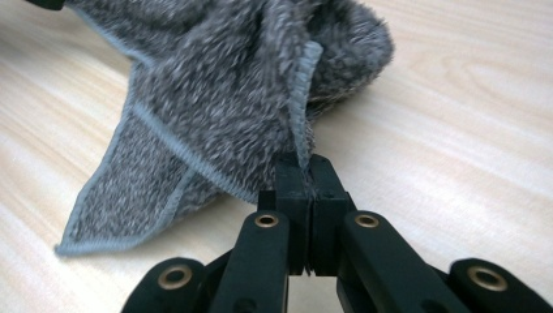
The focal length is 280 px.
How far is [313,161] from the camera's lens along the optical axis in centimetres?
10.1

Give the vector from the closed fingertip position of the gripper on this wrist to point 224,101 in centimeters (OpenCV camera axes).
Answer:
(-3.2, -3.2, 1.9)

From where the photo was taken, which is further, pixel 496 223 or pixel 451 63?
pixel 451 63

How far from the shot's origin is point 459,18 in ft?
0.65

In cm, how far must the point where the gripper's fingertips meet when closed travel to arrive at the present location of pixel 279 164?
1.8

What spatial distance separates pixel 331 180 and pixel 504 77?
0.16m

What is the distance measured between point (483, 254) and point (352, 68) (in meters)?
0.10

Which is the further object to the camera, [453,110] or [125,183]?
[453,110]

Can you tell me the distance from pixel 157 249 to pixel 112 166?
0.169ft

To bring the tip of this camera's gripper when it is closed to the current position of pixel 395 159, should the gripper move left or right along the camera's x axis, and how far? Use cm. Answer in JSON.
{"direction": "right", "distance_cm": 5.4}

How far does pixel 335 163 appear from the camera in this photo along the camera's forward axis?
15.0 cm

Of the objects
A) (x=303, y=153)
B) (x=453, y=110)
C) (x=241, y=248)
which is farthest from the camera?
(x=453, y=110)

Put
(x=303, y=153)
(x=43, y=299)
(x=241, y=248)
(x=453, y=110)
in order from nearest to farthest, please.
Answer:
(x=241, y=248) < (x=303, y=153) < (x=43, y=299) < (x=453, y=110)

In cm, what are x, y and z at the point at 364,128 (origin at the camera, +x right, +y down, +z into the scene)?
(5.0, -1.6, 15.9)

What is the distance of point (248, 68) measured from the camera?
5.34 inches

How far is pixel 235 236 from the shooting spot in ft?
0.44

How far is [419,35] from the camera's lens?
0.19 metres

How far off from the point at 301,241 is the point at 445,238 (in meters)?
0.09

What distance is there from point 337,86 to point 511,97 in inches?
4.66

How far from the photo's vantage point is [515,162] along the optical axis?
0.14 meters

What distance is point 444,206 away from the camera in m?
0.14

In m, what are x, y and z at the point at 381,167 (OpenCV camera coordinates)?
(0.055, 0.006, 0.147)

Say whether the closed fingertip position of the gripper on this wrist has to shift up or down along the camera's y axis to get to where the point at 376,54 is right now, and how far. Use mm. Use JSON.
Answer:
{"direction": "up", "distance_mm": 49}

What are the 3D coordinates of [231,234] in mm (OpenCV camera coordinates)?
(-21, 37, 135)

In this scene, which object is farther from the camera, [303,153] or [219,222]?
[219,222]

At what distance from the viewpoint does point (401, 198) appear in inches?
5.44

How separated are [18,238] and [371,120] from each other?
19.4 cm
